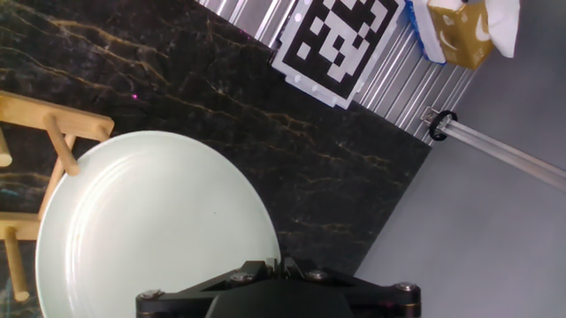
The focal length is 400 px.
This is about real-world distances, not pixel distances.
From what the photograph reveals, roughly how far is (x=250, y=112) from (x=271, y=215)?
19.1 centimetres

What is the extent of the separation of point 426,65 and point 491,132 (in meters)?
0.361

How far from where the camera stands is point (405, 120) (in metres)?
0.736

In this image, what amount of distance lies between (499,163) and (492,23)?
0.444m

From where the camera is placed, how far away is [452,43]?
591mm

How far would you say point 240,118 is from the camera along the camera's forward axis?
495mm

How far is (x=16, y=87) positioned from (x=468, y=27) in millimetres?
533

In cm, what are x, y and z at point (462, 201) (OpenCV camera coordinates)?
(41.0, 10.8, 92.8)

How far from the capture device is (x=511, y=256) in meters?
0.835

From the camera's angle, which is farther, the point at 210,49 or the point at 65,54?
the point at 210,49

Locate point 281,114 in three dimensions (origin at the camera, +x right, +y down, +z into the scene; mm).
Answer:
(-5, -55, 536)

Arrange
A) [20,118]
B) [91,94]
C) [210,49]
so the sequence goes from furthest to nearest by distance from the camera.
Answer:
1. [210,49]
2. [91,94]
3. [20,118]

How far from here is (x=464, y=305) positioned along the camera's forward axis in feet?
2.878

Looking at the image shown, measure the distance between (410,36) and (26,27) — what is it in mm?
518

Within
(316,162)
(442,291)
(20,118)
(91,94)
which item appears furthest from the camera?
(442,291)

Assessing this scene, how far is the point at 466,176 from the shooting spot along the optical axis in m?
0.934

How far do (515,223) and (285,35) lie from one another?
67.3 cm

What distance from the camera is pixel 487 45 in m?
0.586

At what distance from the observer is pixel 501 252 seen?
2.791ft

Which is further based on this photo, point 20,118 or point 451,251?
point 451,251

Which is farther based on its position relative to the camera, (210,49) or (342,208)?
(342,208)

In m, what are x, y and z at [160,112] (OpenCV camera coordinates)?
(-0.133, -0.045, 0.425)

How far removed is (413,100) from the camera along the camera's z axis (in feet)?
2.365
